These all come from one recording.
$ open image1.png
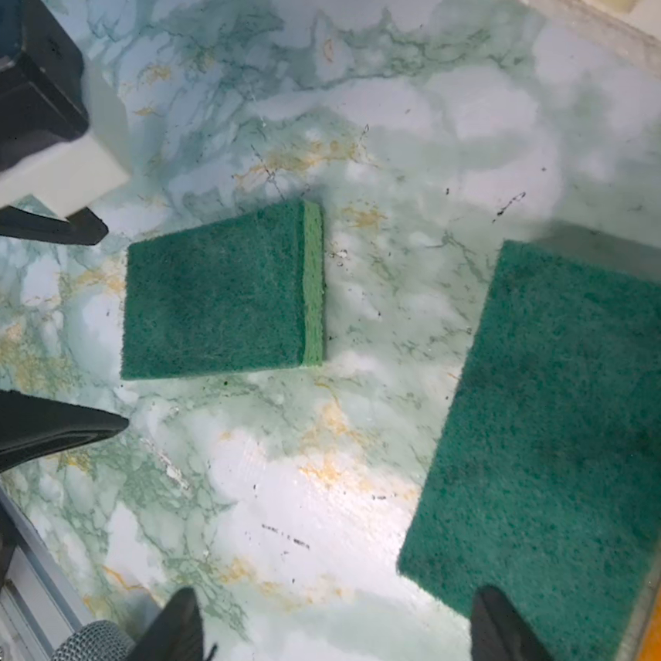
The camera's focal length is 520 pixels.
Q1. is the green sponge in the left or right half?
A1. left

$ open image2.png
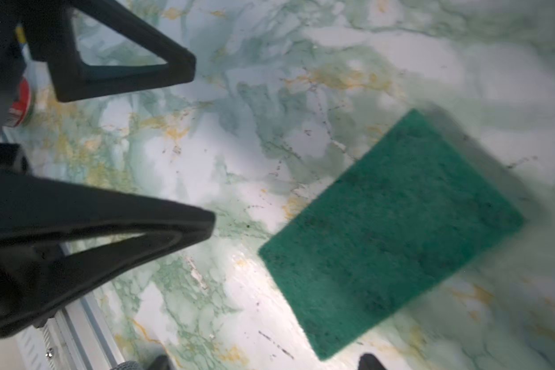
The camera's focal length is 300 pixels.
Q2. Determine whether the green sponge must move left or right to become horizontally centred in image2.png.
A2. left

